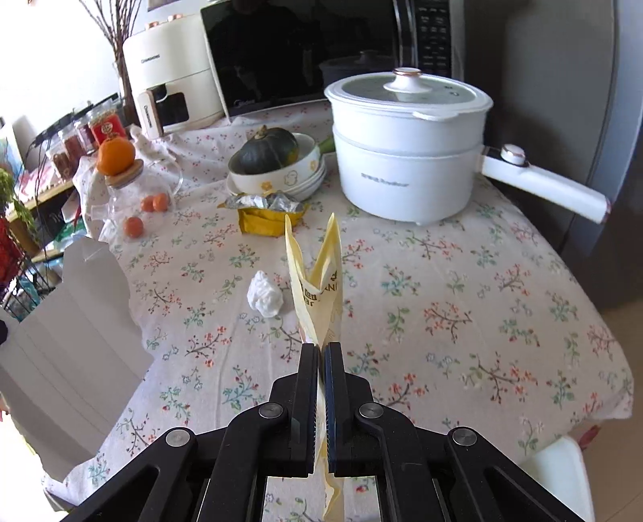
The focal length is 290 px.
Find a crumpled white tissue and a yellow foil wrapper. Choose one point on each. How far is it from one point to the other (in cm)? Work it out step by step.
Crumpled white tissue: pixel (263, 296), depth: about 32.8 cm
Yellow foil wrapper: pixel (267, 215), depth: about 42.5 cm
Gap across the image: about 11.5 cm
Depth gap = 42.5 - 32.8 = 9.7 cm
Straight-line distance = sqrt(gap across the image^2 + depth gap^2) = sqrt(11.5^2 + 9.7^2) = 15.0 cm
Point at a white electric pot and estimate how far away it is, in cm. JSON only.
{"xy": [406, 148], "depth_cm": 34.5}
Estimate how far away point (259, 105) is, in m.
0.53
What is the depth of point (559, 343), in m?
0.25
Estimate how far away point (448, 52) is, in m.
0.42
